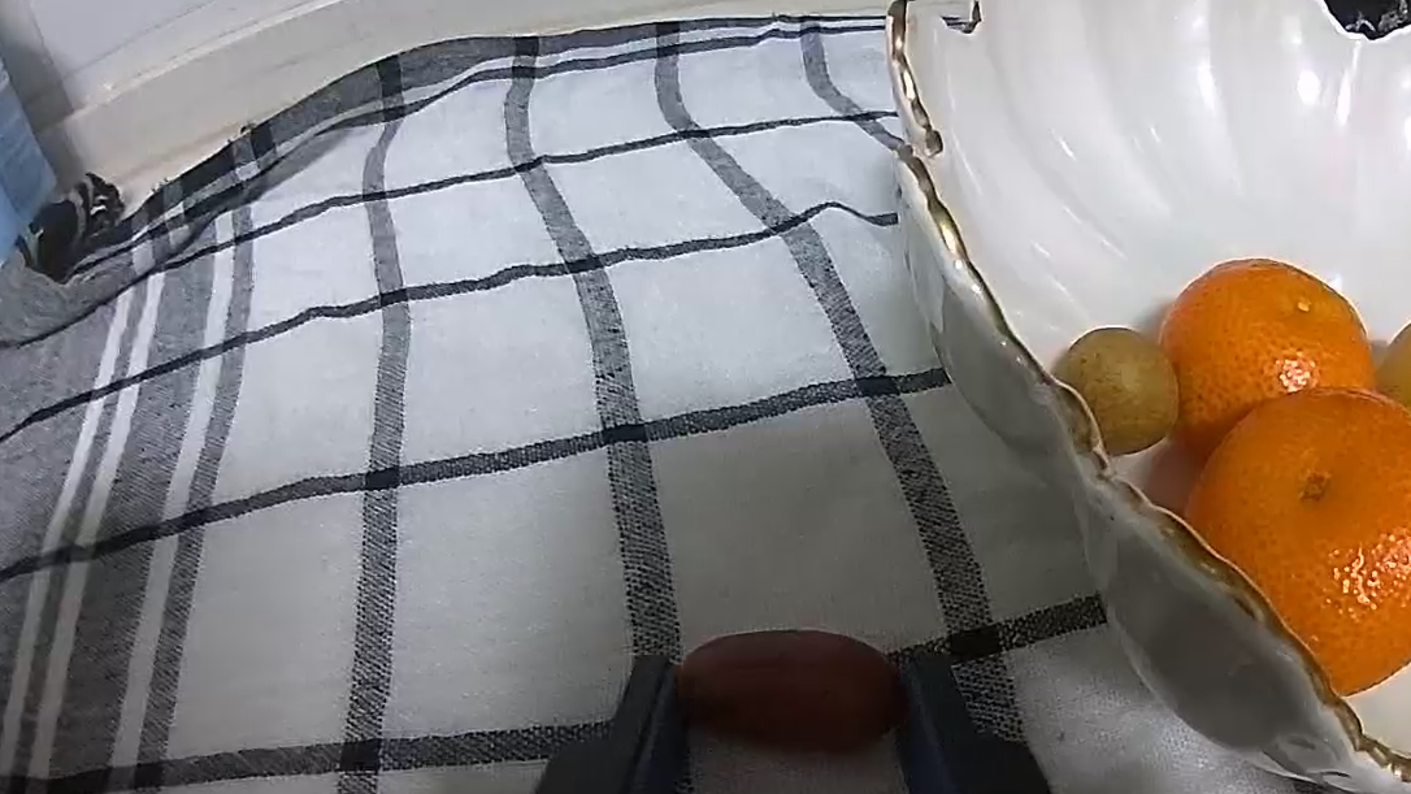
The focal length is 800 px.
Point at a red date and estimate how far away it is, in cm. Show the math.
Position in the image: (788, 708)
Edges: (791, 630), (791, 754)
Apparent span = 754 - 630 = 124 px
Real span ≈ 1.9 cm
Depth = focal length × real span / apparent span = 800 × 1.9 / 124 = 12.3 cm
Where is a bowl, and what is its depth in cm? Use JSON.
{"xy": [1207, 147], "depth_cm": 20.6}
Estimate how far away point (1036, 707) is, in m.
0.127
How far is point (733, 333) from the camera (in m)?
0.181
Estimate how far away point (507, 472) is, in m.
0.158
